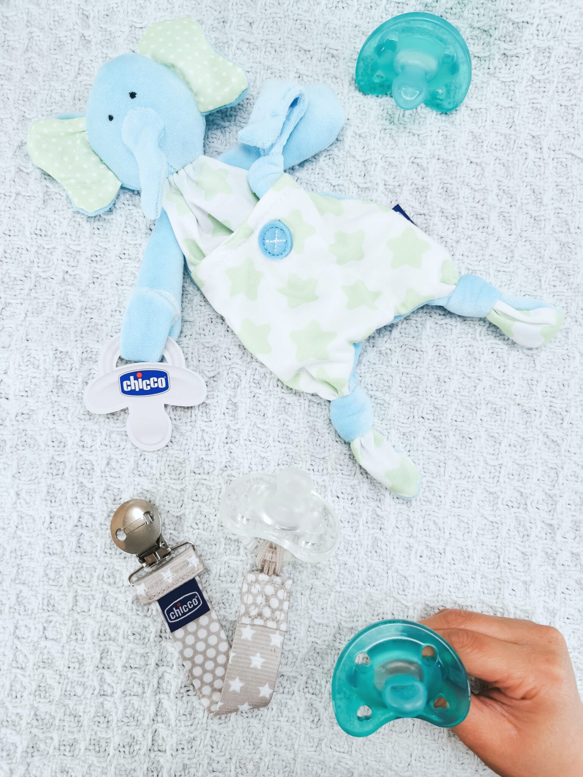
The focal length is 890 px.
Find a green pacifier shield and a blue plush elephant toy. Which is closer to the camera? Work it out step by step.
Green pacifier shield: at (399, 678), depth ≈ 30.8 cm
Blue plush elephant toy: at (260, 228), depth ≈ 34.7 cm
Compare the depths: 30.8 < 34.7
Answer: green pacifier shield
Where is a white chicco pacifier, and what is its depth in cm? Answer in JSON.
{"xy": [144, 392], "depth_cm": 34.5}
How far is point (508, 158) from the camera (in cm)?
37.1
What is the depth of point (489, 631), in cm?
33.5
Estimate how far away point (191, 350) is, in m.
0.361
